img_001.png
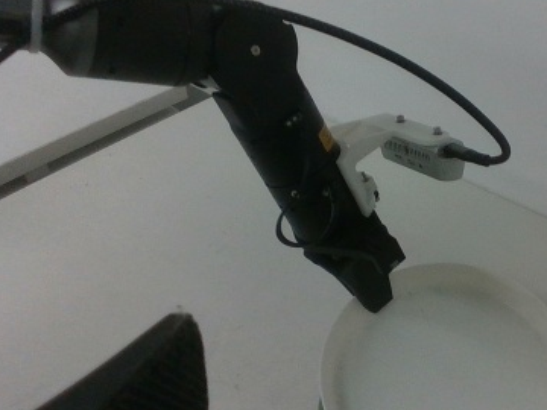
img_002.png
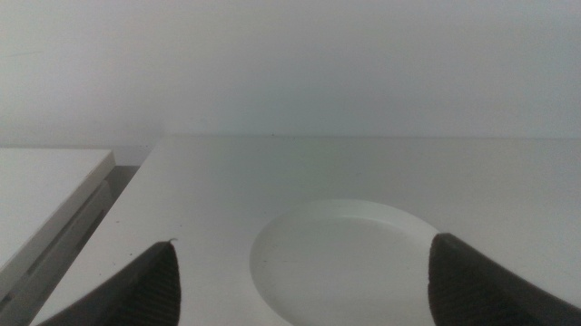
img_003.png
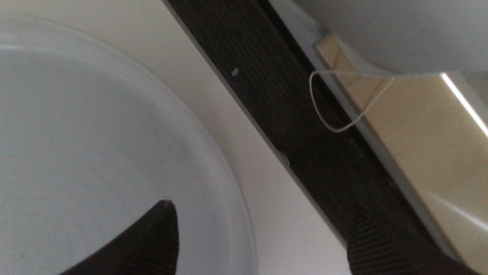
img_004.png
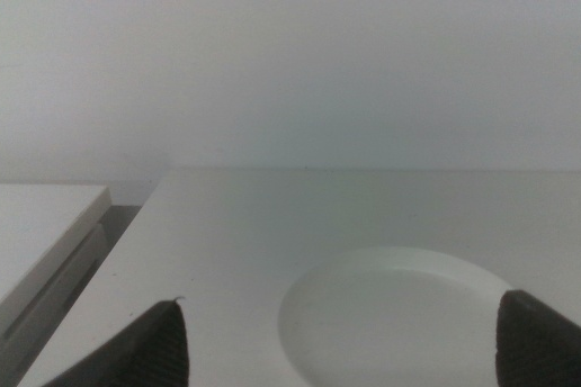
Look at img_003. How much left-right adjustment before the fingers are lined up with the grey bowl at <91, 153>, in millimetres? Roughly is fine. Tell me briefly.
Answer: Maybe 69 millimetres to the left.
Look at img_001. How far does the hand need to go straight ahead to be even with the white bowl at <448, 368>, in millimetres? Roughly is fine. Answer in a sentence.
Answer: It's 342 millimetres.
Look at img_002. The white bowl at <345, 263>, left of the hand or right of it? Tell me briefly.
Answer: Looks like right.
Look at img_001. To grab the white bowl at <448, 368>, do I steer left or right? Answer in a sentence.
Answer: For the white bowl at <448, 368>, it's right.
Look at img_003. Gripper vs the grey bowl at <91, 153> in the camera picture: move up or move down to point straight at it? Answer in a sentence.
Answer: Camera frame says up.
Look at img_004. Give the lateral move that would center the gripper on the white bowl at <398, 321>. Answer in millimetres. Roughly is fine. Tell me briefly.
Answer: 51 millimetres to the right, approximately.
